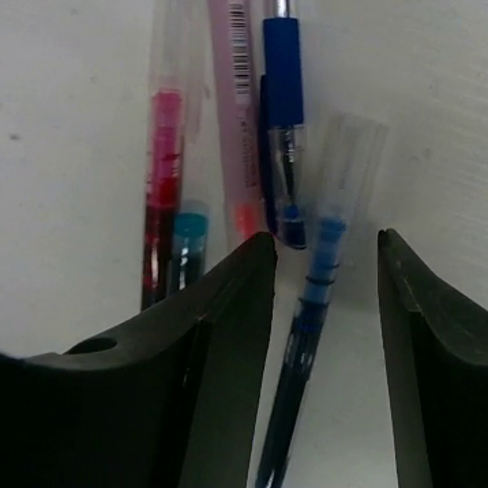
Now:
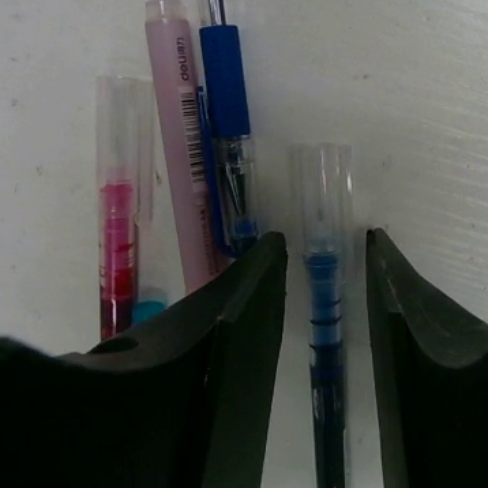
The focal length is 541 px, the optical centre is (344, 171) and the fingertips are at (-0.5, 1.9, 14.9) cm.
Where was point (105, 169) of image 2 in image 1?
[157, 77]
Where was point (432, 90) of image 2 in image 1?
[485, 15]
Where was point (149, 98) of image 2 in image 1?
[202, 12]
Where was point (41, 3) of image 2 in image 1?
out of view
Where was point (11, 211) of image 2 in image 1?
[65, 117]
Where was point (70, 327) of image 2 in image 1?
[114, 233]
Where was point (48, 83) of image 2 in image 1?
out of view
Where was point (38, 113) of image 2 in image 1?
[96, 21]
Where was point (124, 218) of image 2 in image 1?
[172, 127]
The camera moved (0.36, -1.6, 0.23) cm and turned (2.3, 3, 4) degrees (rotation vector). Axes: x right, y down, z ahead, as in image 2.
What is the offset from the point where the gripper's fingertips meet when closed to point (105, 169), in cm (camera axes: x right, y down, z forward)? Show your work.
Same point in image 1: (157, 77)
Lens distortion: small
Without the rotation = (157, 77) rotated by (-2.3, -3, -4) degrees = (120, 112)
Parallax in y = 112 − 169 = -57 px
Pixels from centre = 112 − 171 = -59 px
Depth = (focal length × move down − pixels from centre × move ahead) / parallax = (541 × (-1.6) − (-59) × 0.23) / (-57) = (-865.6 − (-13.57)) / (-57) = -852.03 / (-57) = 14.9 cm
Right of the camera = (x − centre x) × depth / focal length = (105 − 344) × 14.9 / 541 = -6.6 cm
Down from the camera = (y − centre y) × depth / focal length = (169 − 171) × 14.9 / 541 = -0.1 cm
Offset = (right, down, depth) − fingertips = (-6.6, -0.1, 14.9) − (-0.5, 1.9, 14.9) = (-6.1, -2.0, 0.0) cm
Between the fingers? no
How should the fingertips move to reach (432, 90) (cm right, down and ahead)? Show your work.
Same point in image 1: (485, 15)
Lens distortion: small
Without the rotation = (485, 15) rotated by (-2.3, -3, -4) degrees = (444, 32)
Parallax in y = 32 − 90 = -58 px
Pixels from centre = 32 − 171 = -139 px
Depth = (focal length × move down − pixels from centre × move ahead) / parallax = (541 × (-1.6) − (-139) × 0.23) / (-58) = (-865.6 − (-31.97)) / (-58) = -833.63 / (-58) = 14.4 cm
Right of the camera = (x − centre x) × depth / focal length = (432 − 344) × 14.4 / 541 = 2.3 cm
Down from the camera = (y − centre y) × depth / focal length = (90 − 171) × 14.4 / 541 = -2.2 cm
Offset = (right, down, depth) − fingertips = (2.3, -2.2, 14.4) − (-0.5, 1.9, 14.9) = (2.8, -4.1, -0.5) cm
Between the fingers? no
